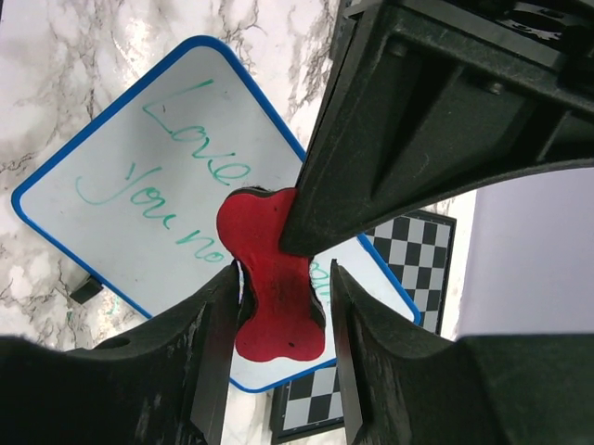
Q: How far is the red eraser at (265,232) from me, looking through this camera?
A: 129 mm
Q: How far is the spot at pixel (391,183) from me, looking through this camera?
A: 117 mm
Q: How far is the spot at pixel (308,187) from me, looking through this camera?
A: 119 mm
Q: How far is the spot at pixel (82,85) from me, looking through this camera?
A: 312 mm
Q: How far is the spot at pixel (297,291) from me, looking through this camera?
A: 138 mm
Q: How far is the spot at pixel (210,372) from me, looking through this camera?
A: 99 mm
